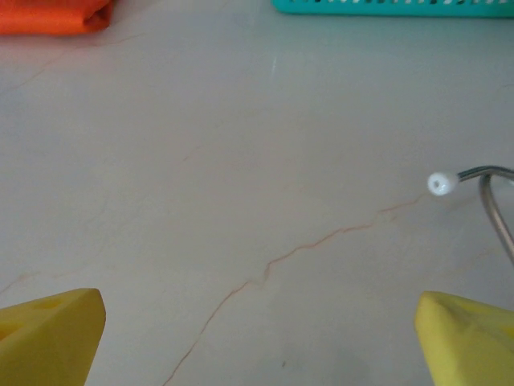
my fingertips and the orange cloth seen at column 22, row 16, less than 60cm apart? Yes.
